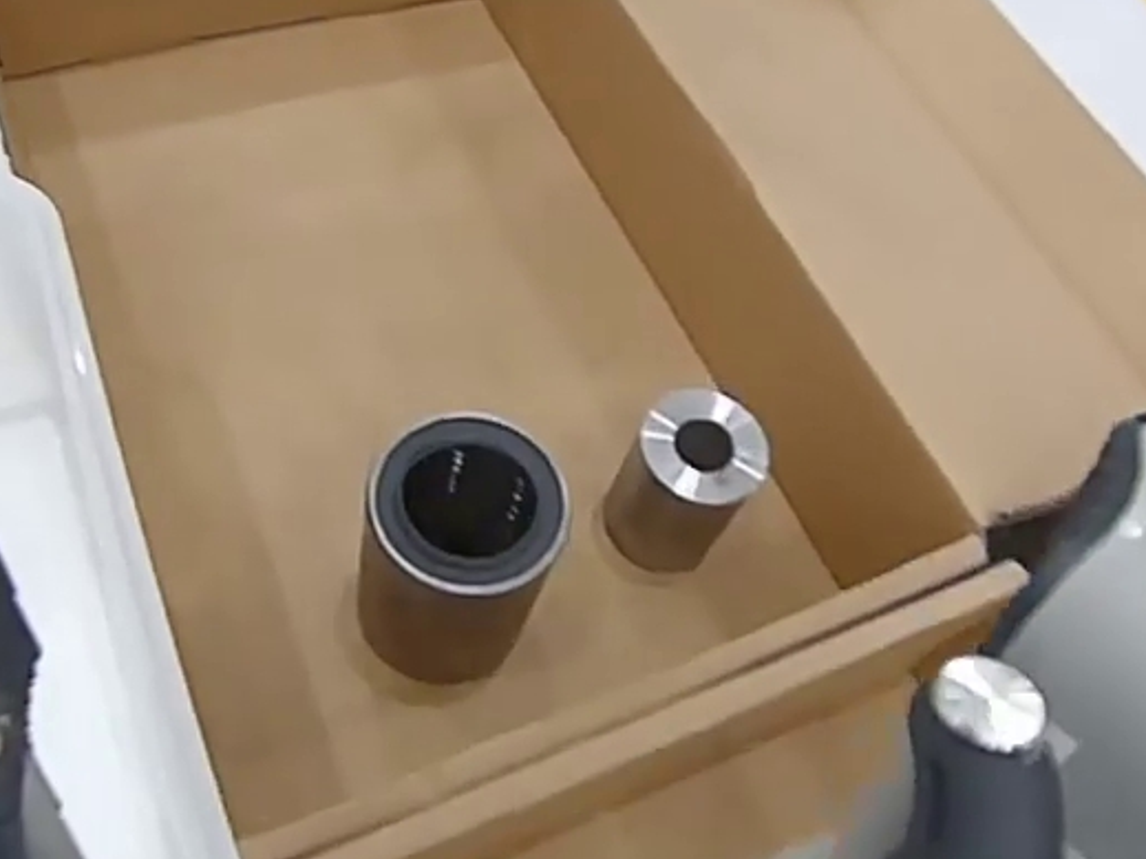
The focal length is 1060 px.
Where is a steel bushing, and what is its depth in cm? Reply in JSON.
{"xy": [696, 482], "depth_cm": 30.4}
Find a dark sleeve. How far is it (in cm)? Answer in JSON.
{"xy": [451, 564], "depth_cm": 25.7}
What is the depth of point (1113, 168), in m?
0.479
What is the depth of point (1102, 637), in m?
0.086
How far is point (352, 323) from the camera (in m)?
0.370
